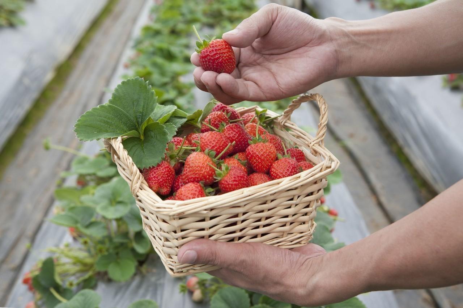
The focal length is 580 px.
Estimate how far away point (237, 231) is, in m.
0.504
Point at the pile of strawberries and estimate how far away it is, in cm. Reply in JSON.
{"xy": [223, 158], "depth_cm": 55.4}
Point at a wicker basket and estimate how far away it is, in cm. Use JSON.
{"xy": [237, 207], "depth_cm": 48.4}
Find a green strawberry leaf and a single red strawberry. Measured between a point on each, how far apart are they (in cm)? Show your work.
Green strawberry leaf: pixel (118, 112), depth ≈ 52.9 cm
Single red strawberry: pixel (216, 55), depth ≈ 56.8 cm
Gap across the image ≈ 10.5 cm
Depth gap = 56.8 − 52.9 = 3.9 cm
Total distance = √(gap across the image² + depth gap²) = √(10.5² + 3.9²) = 11.2 cm
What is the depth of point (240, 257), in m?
0.501
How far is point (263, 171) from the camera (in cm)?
53.5
